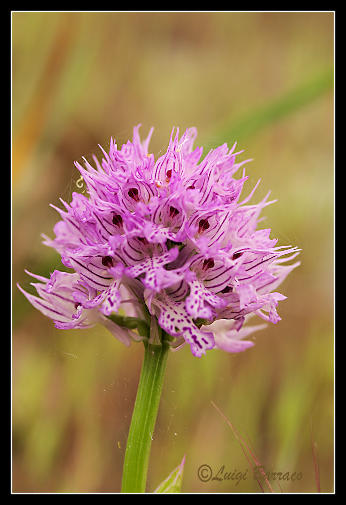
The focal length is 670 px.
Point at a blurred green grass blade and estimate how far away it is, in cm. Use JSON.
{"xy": [279, 107], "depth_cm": 13.1}
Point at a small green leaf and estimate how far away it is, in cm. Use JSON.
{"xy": [172, 480], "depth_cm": 9.2}
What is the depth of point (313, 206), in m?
0.135
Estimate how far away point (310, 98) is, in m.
0.136
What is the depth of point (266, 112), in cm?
12.9
